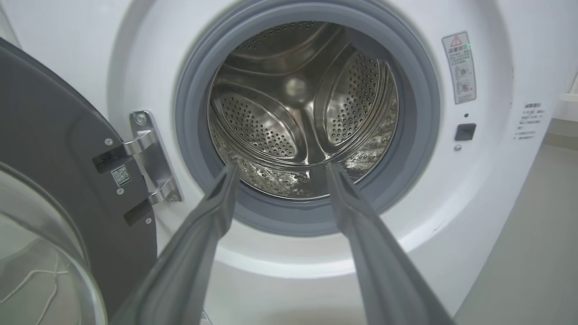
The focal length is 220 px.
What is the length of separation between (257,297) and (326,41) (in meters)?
0.616

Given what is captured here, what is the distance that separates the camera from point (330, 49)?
0.591 metres

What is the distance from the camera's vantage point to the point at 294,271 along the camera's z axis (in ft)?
1.310

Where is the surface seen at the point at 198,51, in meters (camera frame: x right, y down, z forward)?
(-0.099, -0.119, 0.245)

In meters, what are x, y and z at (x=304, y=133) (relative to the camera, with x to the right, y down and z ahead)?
(0.052, -0.076, 0.706)

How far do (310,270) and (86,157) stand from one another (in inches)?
14.44

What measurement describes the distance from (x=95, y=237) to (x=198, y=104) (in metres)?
0.183

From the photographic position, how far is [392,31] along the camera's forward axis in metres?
0.228

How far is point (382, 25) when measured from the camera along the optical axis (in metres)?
0.225

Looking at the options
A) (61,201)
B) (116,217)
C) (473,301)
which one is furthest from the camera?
(473,301)

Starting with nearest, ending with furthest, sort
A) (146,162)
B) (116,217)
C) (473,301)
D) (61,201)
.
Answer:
(61,201)
(116,217)
(146,162)
(473,301)

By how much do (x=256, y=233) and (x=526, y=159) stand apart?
0.400m

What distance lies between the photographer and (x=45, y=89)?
18.4 cm

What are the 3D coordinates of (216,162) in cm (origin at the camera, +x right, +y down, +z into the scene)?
(-11.4, 0.9, 36.0)

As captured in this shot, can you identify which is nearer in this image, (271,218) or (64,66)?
(64,66)

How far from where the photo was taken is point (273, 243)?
38.5 cm

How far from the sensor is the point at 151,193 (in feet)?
0.969

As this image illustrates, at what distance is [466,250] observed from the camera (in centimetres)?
35.9

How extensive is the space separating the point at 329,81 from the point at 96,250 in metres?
0.609

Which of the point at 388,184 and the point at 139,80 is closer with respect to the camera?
the point at 139,80

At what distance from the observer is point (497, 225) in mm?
332

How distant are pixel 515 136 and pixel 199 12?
0.395 metres

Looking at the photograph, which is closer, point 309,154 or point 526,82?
point 526,82
